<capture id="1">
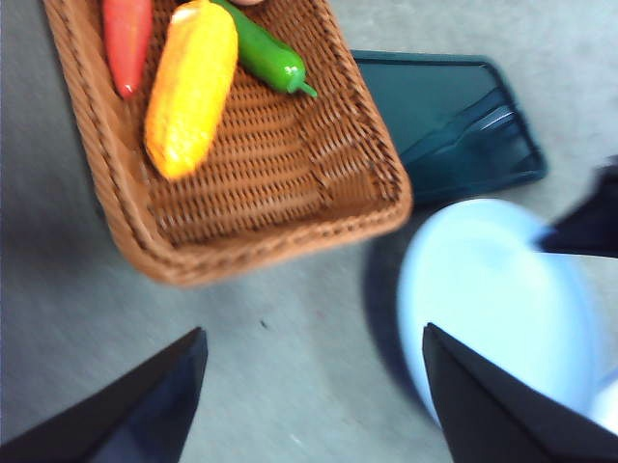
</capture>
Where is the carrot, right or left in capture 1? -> left
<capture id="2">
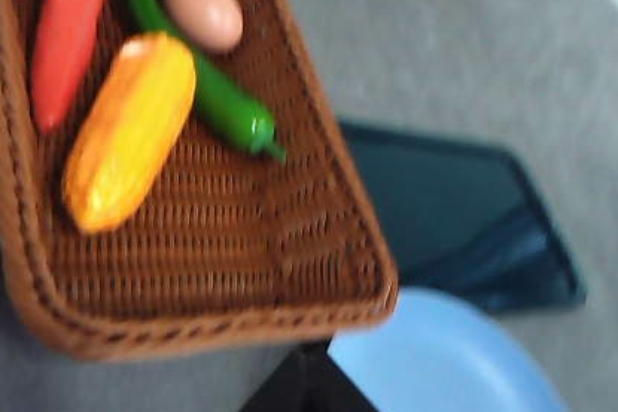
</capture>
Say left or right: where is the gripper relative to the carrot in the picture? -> right
